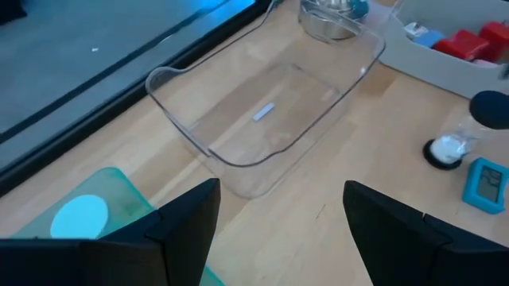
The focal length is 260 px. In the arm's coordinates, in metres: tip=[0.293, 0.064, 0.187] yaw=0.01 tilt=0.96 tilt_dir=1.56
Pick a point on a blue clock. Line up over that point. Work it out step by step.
Blue clock: at (483, 193)
Going straight down, the gripper lands at: (262, 270)
Error right in the picture ≈ 0.261 m
Error up in the picture ≈ 0.076 m
Picture right, in the arm's axes = (cos(yaw), sin(yaw)) = (cos(0.01), sin(0.01)) = (1.000, 0.010)
Picture up, in the arm's axes = (-sin(yaw), cos(yaw)) = (-0.010, 1.000)
Move = error right × picture right + error up × picture up = 0.261 × (1.000, 0.010) + 0.076 × (-0.010, 1.000) = (0.260, 0.079) m
New position = tip + move = (0.293, 0.064) + (0.260, 0.079) = (0.553, 0.143) m
Distance to move = √(0.260² + 0.079²) = 0.272 m
Already lined up (within 0.02 m)? 0.272 ≥ 0.02, so no
